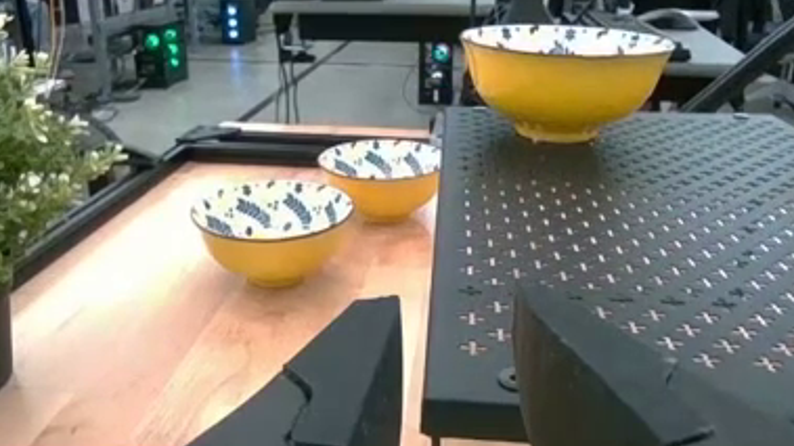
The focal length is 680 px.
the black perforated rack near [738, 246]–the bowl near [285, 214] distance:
360 mm
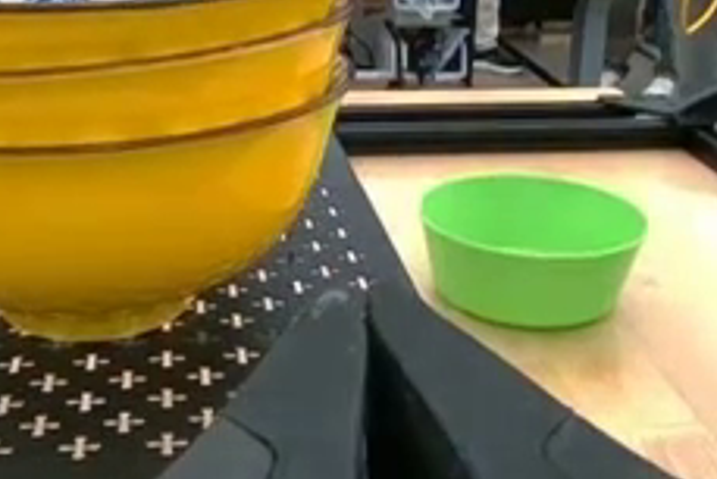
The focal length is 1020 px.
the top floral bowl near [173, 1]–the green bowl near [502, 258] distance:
382 mm
